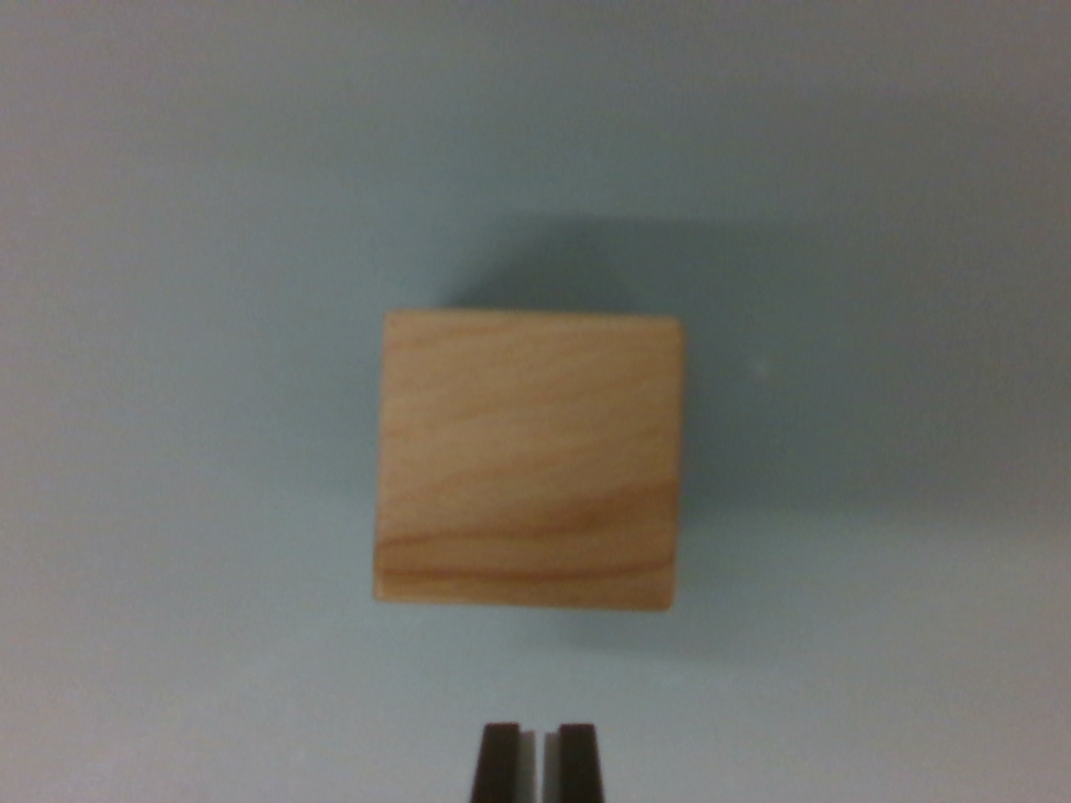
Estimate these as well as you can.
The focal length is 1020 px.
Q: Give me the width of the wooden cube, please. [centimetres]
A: approx. 4.3 cm
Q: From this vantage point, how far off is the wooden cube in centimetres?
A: approx. 14.8 cm
